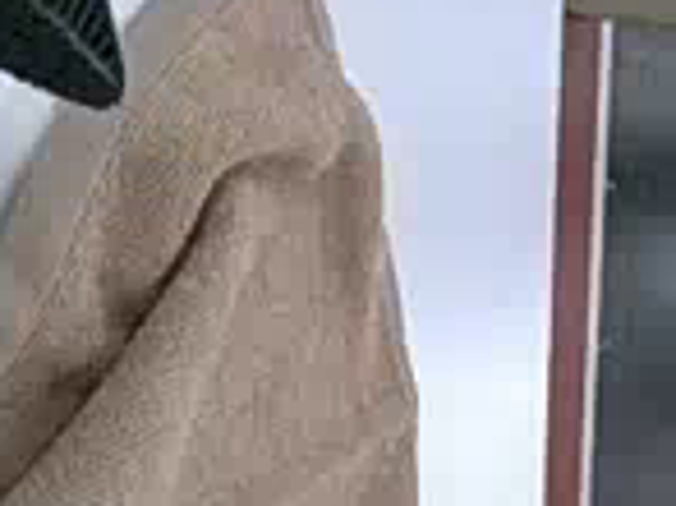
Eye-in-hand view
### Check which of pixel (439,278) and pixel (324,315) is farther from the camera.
Pixel (439,278)

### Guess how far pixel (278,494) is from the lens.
13.3 inches

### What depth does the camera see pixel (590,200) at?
117.7 inches

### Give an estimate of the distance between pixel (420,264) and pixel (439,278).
0.7 inches

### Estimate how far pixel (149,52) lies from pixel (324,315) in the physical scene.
4.5 inches

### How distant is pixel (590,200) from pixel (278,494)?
109.4 inches

